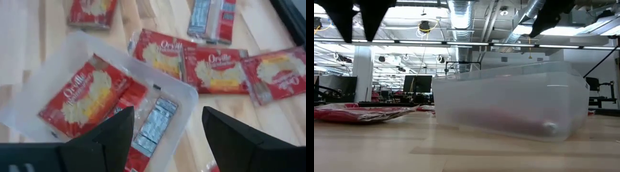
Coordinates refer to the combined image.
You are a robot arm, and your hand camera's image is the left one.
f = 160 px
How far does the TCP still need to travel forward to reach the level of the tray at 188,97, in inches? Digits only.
7.4
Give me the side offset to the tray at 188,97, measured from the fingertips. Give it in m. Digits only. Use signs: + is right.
0.056
